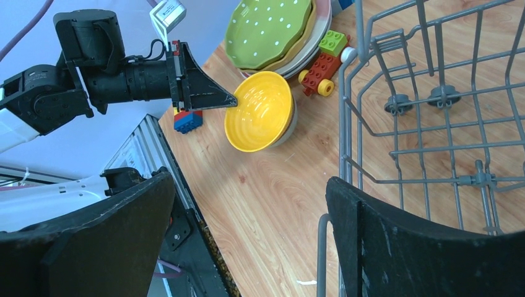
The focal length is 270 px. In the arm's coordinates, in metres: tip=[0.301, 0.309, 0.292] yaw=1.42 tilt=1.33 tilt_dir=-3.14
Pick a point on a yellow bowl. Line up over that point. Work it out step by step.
Yellow bowl: at (257, 120)
Spot straight below the gripper: (364, 227)
Gap right in the picture ≈ -0.121 m
Gap up in the picture ≈ 0.166 m
Picture right, in the arm's axes = (cos(yaw), sin(yaw)) = (cos(1.42), sin(1.42)) = (0.150, 0.989)
Picture up, in the arm's axes = (-sin(yaw), cos(yaw)) = (-0.989, 0.150)
Move = gap right × picture right + gap up × picture up = -0.121 × (0.150, 0.989) + 0.166 × (-0.989, 0.150) = (-0.182, -0.095) m
Goal = tip + move = (0.301, 0.309) + (-0.182, -0.095) = (0.119, 0.214) m
Distance to move = √((-0.182)² + (-0.095)²) = 0.205 m
Lined up before the move (within 0.02 m)? 0.205 ≥ 0.02, so no
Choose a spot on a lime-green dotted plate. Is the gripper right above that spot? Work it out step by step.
Lime-green dotted plate: at (269, 21)
Spot straight below the gripper: (364, 227)
Gap right in the picture ≈ -0.097 m
Gap up in the picture ≈ 0.371 m
Picture right, in the arm's axes = (cos(yaw), sin(yaw)) = (cos(1.42), sin(1.42)) = (0.150, 0.989)
Picture up, in the arm's axes = (-sin(yaw), cos(yaw)) = (-0.989, 0.150)
Move = gap right × picture right + gap up × picture up = -0.097 × (0.150, 0.989) + 0.371 × (-0.989, 0.150) = (-0.381, -0.040) m
Goal = tip + move = (0.301, 0.309) + (-0.381, -0.040) = (-0.080, 0.269) m
Distance to move = √((-0.381)² + (-0.040)²) = 0.383 m
Lined up (within 0.02 m)? 0.383 ≥ 0.02, so no
